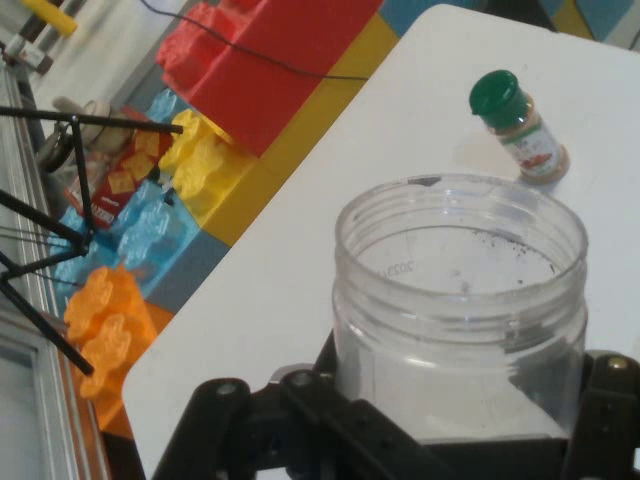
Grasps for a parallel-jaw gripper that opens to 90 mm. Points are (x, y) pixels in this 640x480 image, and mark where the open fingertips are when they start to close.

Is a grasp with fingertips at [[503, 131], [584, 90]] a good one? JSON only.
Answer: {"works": false, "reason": "finger_hits_object"}

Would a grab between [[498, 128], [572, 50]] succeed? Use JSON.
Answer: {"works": false, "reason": "finger_hits_object"}

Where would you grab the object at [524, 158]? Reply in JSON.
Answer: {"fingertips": [[474, 140], [545, 90]]}

